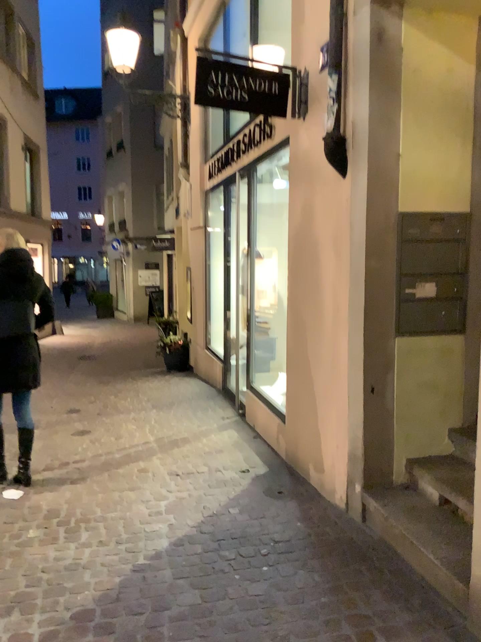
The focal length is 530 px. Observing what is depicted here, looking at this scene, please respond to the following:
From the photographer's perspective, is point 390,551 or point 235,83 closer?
point 390,551

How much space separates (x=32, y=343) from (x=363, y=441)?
226cm

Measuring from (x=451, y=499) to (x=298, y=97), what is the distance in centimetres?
257

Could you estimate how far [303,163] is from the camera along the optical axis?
11.0 feet

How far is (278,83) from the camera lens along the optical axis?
345 centimetres

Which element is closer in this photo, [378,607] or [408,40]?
[378,607]

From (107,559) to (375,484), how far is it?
148 cm

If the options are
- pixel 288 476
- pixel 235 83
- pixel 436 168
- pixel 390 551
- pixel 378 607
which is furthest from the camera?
pixel 288 476

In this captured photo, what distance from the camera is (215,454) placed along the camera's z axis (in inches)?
167

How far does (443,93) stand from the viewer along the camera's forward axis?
2.79 m

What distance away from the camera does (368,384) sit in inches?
114

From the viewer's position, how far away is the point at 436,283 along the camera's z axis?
2891 millimetres

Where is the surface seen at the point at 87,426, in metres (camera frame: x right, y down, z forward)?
(-1.41, 1.04, 4.95)

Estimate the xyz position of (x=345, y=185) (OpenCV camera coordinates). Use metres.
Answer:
(0.58, -0.70, 2.92)

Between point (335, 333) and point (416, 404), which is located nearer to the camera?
point (416, 404)

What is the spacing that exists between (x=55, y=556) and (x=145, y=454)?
158cm

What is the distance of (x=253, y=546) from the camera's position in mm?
2729

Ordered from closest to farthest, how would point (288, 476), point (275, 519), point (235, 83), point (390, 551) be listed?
point (390, 551) < point (275, 519) < point (235, 83) < point (288, 476)

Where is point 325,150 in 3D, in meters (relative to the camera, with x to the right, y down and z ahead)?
(0.48, -0.90, 2.94)

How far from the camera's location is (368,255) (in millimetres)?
2834

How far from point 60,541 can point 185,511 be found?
72 cm

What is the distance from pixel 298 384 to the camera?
141 inches

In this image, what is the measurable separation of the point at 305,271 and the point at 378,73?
1230 mm
